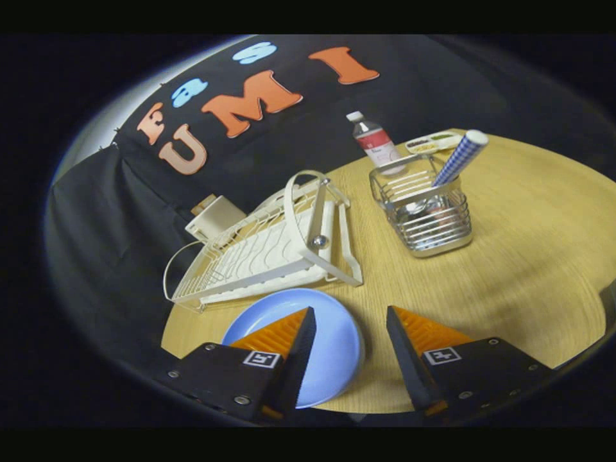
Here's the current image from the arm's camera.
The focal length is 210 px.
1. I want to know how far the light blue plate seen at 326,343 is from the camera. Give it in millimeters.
185
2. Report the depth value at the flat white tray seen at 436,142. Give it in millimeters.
396
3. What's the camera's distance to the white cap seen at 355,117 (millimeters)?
350
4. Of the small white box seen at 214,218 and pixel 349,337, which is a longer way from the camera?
small white box seen at 214,218
